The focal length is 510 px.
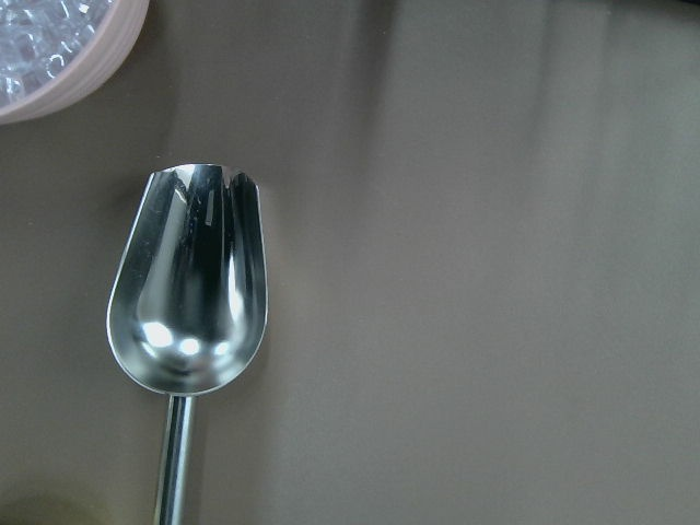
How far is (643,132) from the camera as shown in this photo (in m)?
0.335

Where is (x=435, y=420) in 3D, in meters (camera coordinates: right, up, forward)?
(0.058, -0.111, 0.350)

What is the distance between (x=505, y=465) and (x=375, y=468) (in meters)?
0.091

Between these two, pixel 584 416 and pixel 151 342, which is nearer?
pixel 151 342

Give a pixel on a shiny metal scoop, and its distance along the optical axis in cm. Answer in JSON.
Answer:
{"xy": [188, 283], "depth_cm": 31.8}

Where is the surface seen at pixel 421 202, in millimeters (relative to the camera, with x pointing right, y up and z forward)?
(47, 39, 340)

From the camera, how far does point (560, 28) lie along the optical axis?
13.01 inches

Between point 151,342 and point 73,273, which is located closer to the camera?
point 151,342

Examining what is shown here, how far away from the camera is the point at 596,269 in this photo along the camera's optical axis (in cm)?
34.2

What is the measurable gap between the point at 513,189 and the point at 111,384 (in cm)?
30.6

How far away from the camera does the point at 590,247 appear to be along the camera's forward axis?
34.1cm

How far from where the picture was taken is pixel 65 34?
10.76 inches

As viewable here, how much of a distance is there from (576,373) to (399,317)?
128 mm

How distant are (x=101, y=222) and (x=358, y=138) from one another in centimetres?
18.2

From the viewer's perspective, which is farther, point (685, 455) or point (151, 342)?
point (685, 455)

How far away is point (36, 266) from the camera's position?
0.344 meters

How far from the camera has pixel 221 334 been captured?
31.8cm

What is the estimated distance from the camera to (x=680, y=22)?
329 millimetres
